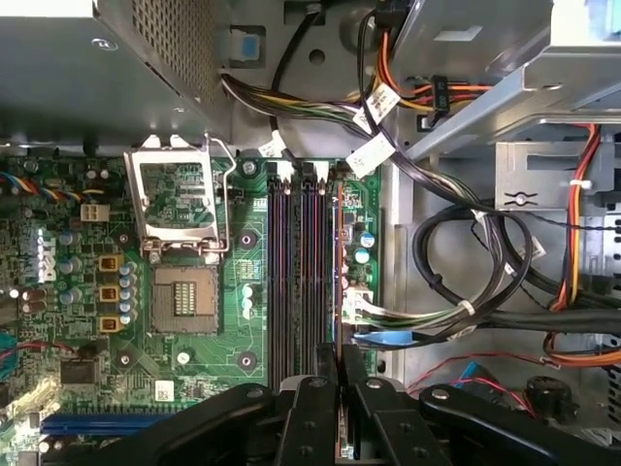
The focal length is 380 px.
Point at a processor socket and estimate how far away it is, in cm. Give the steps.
Pixel: (183, 295)
Opposite edges: (151, 300), (217, 300)
Apparent size = 217 - 151 = 66 px
Actual size ~ 4.0 cm
Distance from the camera = focal length * actual size / apparent size = 380 * 4.0 / 66 = 23.0 cm
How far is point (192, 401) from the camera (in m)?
0.24
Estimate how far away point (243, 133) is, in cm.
24.1
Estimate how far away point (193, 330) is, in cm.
23.4
